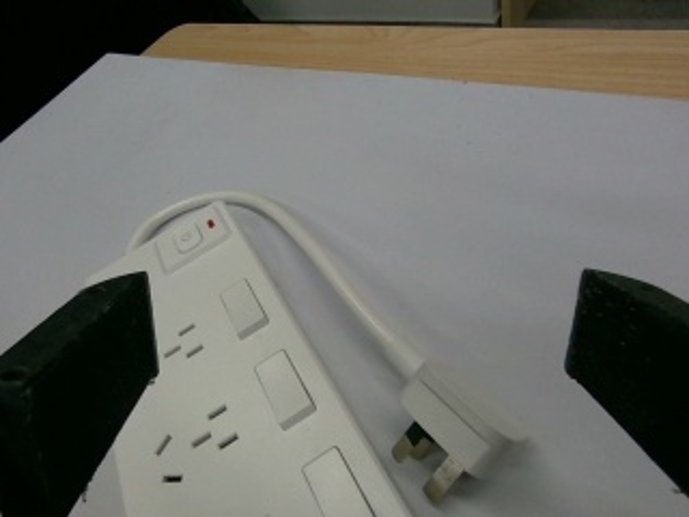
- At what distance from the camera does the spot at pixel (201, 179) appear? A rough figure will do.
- Seen from the camera, the spot at pixel (201, 179) lies at a depth of 31 centimeters.
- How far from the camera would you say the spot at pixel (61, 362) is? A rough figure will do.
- Looking through the camera, the spot at pixel (61, 362) is about 6 centimeters away.
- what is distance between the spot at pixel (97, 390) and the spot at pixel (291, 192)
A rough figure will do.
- A straight line from the spot at pixel (97, 390) to the spot at pixel (291, 192) would be 21 centimeters long.
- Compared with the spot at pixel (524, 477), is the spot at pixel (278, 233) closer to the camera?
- Nope.
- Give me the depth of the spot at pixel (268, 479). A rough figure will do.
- Relative to the camera, the spot at pixel (268, 479) sits at a depth of 15 centimeters.
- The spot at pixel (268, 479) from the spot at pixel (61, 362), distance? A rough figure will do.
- Going straight from the spot at pixel (268, 479) to the spot at pixel (61, 362) covers 11 centimeters.
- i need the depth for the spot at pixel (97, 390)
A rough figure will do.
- Looking through the camera, the spot at pixel (97, 390) is about 7 centimeters away.
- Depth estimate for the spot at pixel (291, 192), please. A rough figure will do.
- The spot at pixel (291, 192) is at a depth of 28 centimeters.
